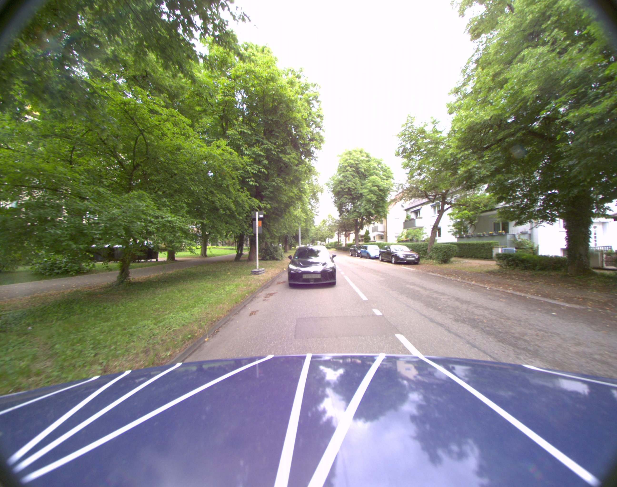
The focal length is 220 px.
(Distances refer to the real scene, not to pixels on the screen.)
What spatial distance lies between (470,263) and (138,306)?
18.7 meters

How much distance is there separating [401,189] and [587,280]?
11.2 meters

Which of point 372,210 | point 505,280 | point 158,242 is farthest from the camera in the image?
point 372,210

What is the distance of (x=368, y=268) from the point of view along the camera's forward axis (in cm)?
1425

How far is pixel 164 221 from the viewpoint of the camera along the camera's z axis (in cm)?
522

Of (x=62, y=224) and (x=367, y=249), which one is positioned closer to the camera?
(x=62, y=224)

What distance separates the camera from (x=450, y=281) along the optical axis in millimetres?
8884

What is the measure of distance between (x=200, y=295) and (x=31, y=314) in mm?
3324

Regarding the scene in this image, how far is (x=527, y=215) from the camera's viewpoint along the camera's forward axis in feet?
34.5

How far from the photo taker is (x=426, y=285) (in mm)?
8416

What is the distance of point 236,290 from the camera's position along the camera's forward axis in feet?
23.9

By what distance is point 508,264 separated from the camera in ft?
33.8

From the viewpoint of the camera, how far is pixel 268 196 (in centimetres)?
1074

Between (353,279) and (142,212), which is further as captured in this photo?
(353,279)

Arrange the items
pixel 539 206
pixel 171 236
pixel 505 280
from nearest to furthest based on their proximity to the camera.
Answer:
1. pixel 171 236
2. pixel 505 280
3. pixel 539 206

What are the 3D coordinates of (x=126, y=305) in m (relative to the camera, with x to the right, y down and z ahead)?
(-4.66, 1.52, 5.50)

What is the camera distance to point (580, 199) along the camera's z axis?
7.38 meters

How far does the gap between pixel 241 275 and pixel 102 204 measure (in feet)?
21.3

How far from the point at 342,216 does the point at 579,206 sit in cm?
3346

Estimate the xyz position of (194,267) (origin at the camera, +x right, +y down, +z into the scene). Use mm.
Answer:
(-7605, 1422, 14331)

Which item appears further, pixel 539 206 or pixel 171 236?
pixel 539 206

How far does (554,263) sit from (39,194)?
15.5 m

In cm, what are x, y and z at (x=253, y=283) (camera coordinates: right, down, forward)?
(-224, 149, 864)
